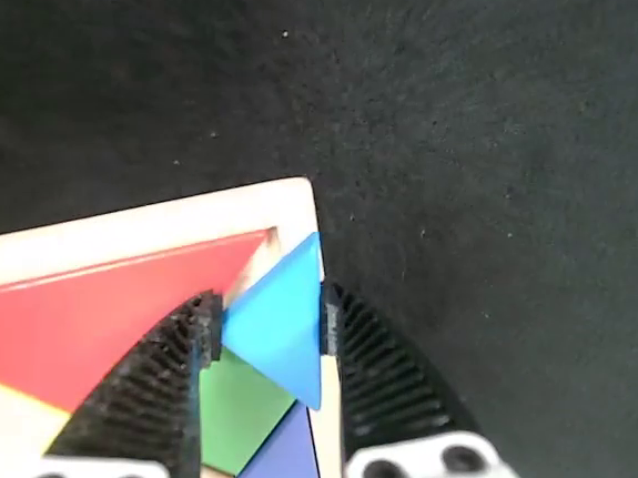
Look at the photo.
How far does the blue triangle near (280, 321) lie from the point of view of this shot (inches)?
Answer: 5.0 inches.
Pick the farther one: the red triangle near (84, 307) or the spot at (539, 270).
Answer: The spot at (539, 270).
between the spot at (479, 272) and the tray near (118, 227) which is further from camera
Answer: The spot at (479, 272).
